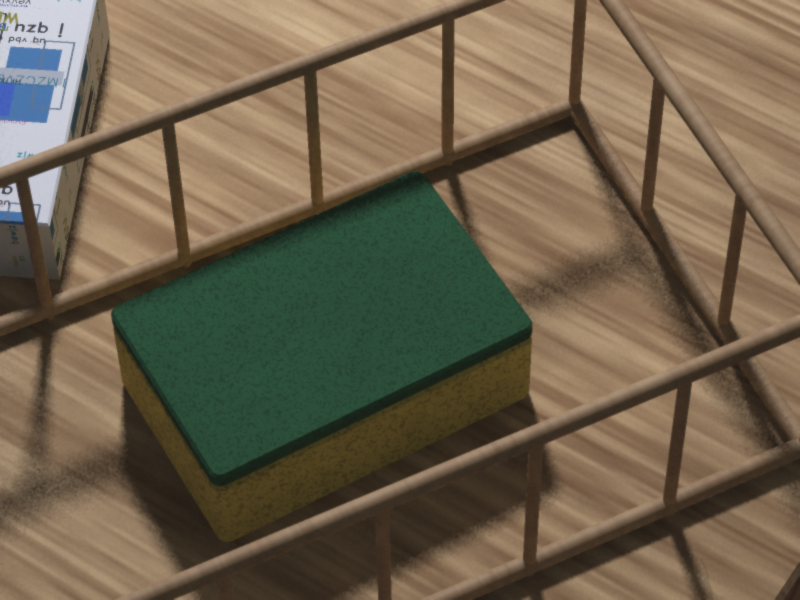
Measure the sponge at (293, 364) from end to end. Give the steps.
Actual size ≈ 11.7 cm
Opposite edges: (154, 433), (492, 267)
Size in pixels = √((492 - 154)² + (433 - 267)²) = 377 px
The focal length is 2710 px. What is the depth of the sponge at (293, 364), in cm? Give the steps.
Depth = focal length · actual size / size in pixels = 2710 · 11.7 / 377 = 84.1 cm
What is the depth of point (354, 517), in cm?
74.0
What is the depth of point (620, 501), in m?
0.832
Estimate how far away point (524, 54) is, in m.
0.938
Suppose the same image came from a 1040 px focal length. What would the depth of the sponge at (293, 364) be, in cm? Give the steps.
Depth = focal length · actual size / size in pixels = 1040 · 11.7 / 377 = 32.3 cm
